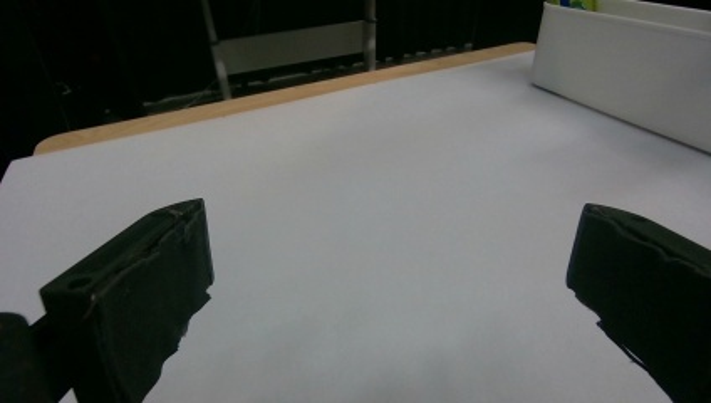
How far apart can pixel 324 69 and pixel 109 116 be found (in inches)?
46.23

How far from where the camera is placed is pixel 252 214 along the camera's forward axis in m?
0.273

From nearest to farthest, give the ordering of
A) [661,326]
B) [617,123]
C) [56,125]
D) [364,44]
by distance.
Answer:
1. [661,326]
2. [617,123]
3. [56,125]
4. [364,44]

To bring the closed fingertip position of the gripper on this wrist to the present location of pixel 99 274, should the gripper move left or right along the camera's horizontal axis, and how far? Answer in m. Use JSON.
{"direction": "left", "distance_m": 0.050}

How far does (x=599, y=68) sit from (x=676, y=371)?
0.414m

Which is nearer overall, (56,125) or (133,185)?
(133,185)

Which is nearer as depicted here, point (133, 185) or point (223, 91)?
point (133, 185)

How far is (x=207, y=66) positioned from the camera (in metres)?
1.663

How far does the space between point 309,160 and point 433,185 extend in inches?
4.48

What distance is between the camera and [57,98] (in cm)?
117.2

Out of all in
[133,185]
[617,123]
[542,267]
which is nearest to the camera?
[542,267]

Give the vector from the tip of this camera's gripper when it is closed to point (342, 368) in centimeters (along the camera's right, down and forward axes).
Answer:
(-1.6, 7.5, 6.6)

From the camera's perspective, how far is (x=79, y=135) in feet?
1.380

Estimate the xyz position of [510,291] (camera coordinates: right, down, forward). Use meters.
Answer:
(0.091, 0.053, 0.214)

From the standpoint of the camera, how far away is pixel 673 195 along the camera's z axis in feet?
0.933

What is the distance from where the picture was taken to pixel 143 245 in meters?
0.067

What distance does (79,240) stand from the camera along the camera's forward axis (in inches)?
9.95

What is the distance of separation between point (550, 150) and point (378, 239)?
0.204 m

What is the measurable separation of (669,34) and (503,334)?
0.326 metres

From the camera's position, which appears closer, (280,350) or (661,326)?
(661,326)

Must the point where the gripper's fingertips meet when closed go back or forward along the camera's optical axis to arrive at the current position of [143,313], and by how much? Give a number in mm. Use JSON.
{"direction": "back", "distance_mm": 49}

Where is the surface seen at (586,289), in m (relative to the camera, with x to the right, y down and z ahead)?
(0.054, 0.020, 0.084)

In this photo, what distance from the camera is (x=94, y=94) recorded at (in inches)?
60.46

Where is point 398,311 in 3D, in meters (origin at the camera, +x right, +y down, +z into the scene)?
(0.024, 0.062, 0.205)

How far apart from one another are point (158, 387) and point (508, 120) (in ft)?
1.256

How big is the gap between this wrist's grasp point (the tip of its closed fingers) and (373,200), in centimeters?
17.2

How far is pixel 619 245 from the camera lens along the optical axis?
0.074m
